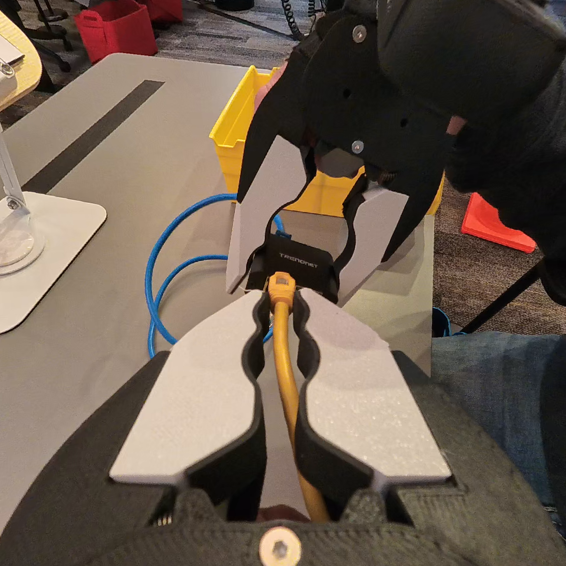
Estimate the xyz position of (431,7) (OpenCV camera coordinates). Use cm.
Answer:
(3.2, -5.8, 7.9)

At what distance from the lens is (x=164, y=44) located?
2.849 meters

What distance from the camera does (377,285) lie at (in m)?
0.410

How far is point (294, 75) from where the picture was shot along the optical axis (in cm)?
16.3

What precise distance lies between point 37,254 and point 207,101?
0.460 meters

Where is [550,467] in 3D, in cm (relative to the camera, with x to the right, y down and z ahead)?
(24.1, 16.7, 28.0)

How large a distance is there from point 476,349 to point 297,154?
364mm

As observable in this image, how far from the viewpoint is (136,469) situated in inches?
2.35

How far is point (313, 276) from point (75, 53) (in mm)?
3406

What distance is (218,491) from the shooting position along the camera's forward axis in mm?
65

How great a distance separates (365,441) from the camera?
0.214 ft

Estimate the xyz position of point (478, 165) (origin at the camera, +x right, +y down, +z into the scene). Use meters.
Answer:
(0.150, -0.087, 0.265)

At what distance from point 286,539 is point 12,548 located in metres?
0.044

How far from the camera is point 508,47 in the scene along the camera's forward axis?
0.081 m

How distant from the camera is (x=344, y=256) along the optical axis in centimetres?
21.0

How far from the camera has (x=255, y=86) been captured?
1.867 ft

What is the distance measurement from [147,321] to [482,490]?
0.372 metres
